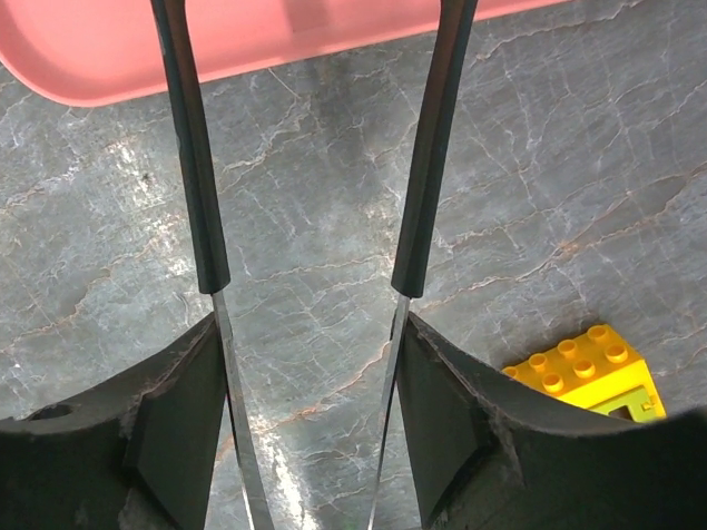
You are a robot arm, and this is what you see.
The camera sees the spot at pixel (506, 227) at a depth of 232 millimeters.
The camera sees the spot at pixel (130, 98) at a depth of 181 millimeters.
The camera sees the spot at pixel (246, 42) at a depth of 185 millimeters.
The camera sees the spot at pixel (703, 257) at a depth of 247 millimeters.
The camera sees the spot at pixel (362, 252) at a depth of 232 millimeters.
